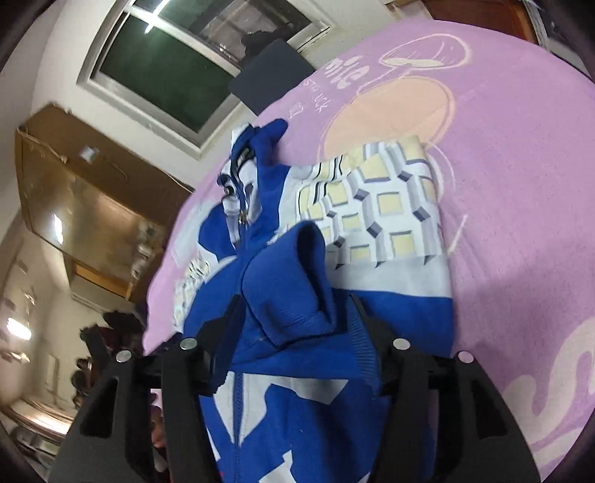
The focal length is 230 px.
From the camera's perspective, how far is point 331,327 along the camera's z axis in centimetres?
11.0

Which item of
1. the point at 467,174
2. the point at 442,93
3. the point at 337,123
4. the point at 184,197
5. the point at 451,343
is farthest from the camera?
the point at 184,197

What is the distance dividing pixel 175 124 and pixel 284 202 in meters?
1.428

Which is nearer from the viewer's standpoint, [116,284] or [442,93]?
[442,93]

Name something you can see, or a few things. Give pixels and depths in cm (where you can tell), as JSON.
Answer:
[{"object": "jacket", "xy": [372, 207], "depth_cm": 13.8}, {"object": "tablecloth", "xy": [521, 185]}, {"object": "blue ribbed sleeve cuff", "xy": [293, 282], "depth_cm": 11.2}]

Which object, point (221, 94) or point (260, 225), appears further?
point (221, 94)

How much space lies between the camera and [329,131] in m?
0.247

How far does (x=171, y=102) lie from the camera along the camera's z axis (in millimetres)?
1076

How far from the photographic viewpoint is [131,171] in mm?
1089

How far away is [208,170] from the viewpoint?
135.8cm

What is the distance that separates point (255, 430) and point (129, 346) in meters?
3.755

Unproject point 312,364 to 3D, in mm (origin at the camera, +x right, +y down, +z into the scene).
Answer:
(10, 70, 120)

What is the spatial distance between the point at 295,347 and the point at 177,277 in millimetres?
373

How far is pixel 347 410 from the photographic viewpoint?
95 mm

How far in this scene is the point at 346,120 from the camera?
0.232 m

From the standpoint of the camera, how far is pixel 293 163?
0.894ft

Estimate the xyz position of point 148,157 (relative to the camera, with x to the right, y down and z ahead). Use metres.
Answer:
(-0.958, -0.565, 1.194)

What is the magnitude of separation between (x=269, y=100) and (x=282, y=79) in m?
0.127
